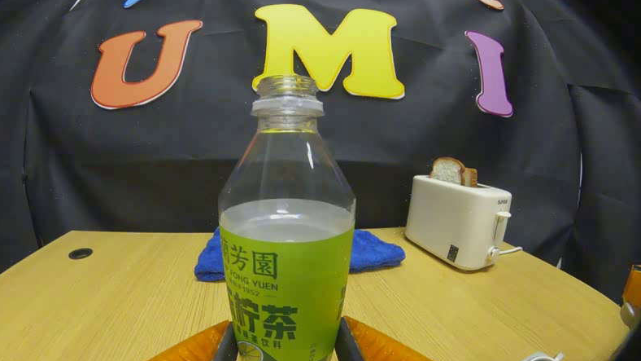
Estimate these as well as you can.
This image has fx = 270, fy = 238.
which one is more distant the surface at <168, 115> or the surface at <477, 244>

The surface at <168, 115>.

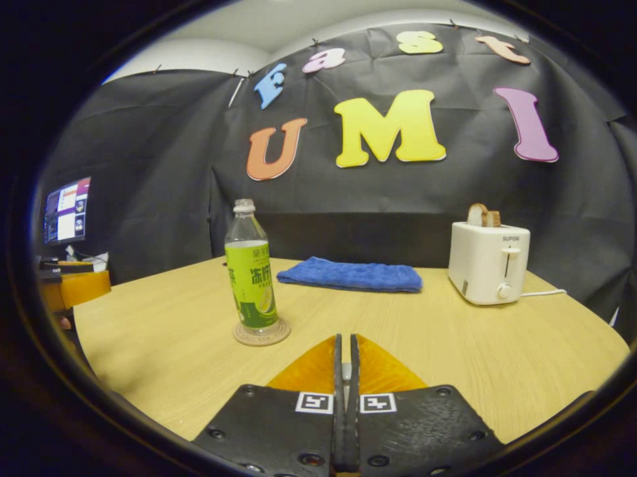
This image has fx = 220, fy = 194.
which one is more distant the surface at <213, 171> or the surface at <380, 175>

The surface at <213, 171>.

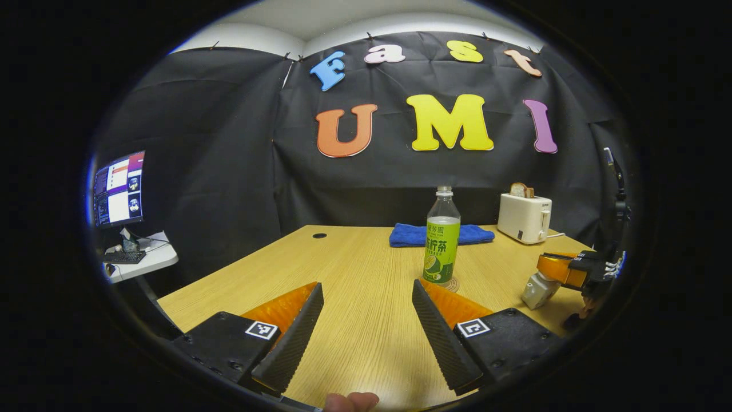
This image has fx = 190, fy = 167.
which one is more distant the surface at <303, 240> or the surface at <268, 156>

The surface at <268, 156>.

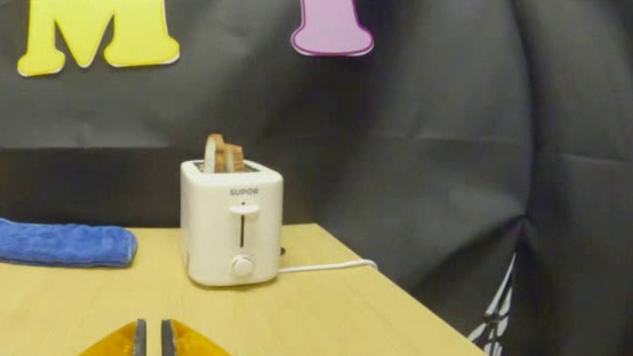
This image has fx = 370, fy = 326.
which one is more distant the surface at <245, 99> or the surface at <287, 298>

The surface at <245, 99>.

